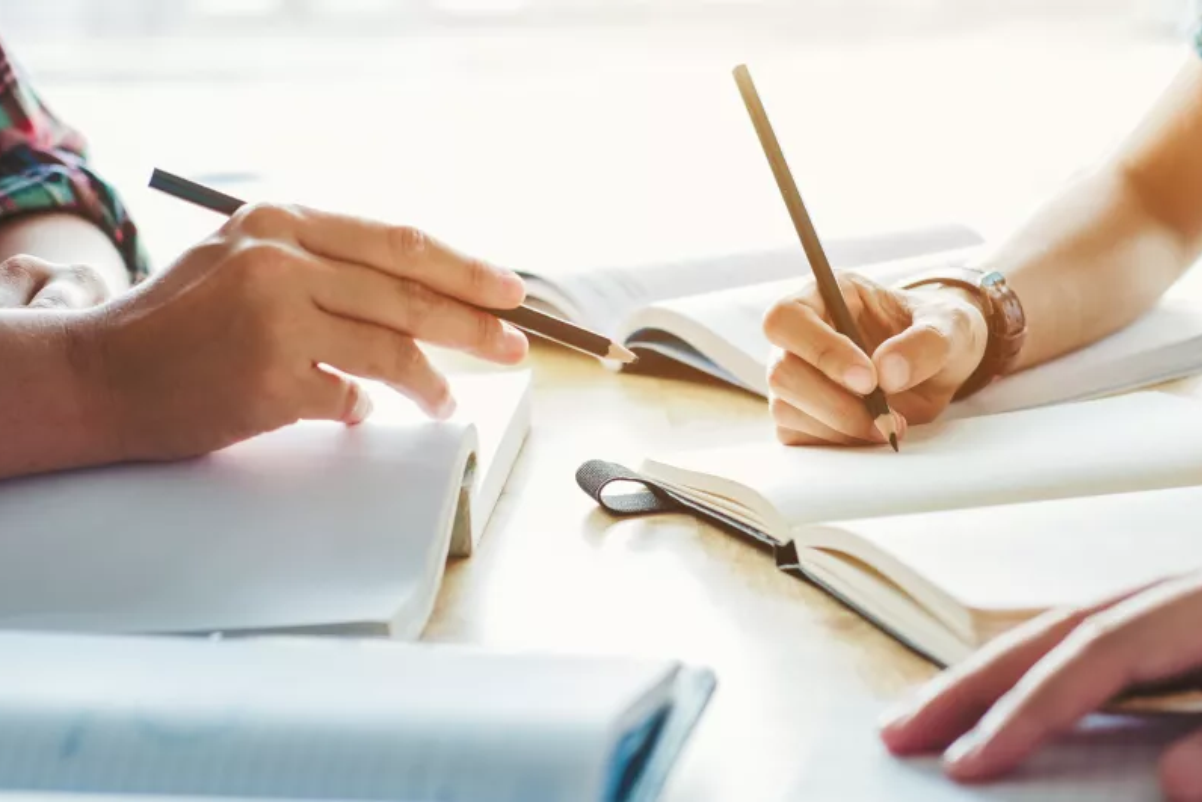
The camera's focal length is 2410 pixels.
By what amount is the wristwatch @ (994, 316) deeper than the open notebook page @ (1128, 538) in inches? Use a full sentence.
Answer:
The distance from the camera to the wristwatch @ (994, 316) exceeds that to the open notebook page @ (1128, 538) by 9.8 inches.
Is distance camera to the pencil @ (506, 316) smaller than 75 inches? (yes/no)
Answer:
yes
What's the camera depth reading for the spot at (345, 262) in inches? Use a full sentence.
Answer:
From the lens, the spot at (345, 262) is about 30.3 inches away.
